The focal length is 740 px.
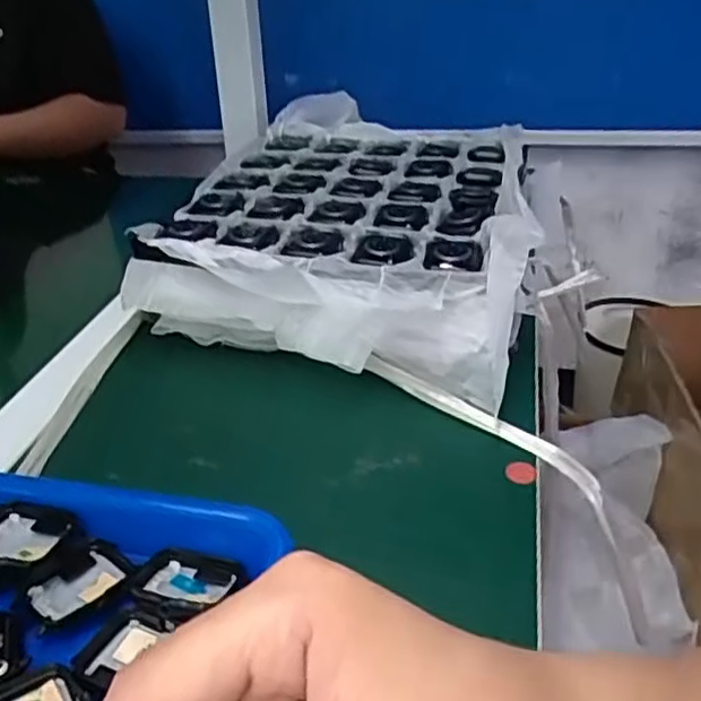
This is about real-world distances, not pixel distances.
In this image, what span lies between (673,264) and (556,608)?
2.009 feet

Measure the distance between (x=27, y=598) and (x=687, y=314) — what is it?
32.44 inches

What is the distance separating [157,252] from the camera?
1.658 ft

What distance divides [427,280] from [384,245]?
0.160 ft

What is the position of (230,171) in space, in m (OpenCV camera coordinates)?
(-0.103, -0.154, 0.632)

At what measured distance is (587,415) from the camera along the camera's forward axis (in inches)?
40.16

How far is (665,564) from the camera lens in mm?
781

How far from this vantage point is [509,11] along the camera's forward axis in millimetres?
790

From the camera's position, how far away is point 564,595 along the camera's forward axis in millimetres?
774

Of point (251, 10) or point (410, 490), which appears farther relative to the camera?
point (251, 10)

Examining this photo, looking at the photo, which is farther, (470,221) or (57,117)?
(57,117)

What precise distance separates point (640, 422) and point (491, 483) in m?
0.528

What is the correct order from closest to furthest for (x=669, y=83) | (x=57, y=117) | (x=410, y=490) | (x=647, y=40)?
(x=410, y=490), (x=647, y=40), (x=669, y=83), (x=57, y=117)

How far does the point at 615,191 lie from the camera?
1053 mm

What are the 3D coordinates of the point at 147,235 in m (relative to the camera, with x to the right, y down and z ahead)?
(-0.142, -0.080, 0.515)

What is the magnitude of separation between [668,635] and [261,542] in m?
0.556

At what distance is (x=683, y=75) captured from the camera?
0.969 metres

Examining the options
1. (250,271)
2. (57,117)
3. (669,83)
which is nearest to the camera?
(250,271)

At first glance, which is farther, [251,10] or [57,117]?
[57,117]

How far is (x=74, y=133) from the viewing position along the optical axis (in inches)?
45.82

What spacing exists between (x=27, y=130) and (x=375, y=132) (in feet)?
2.379

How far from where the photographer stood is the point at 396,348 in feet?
1.506

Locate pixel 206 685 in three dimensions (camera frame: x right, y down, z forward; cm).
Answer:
(-3.0, 6.9, 15.2)
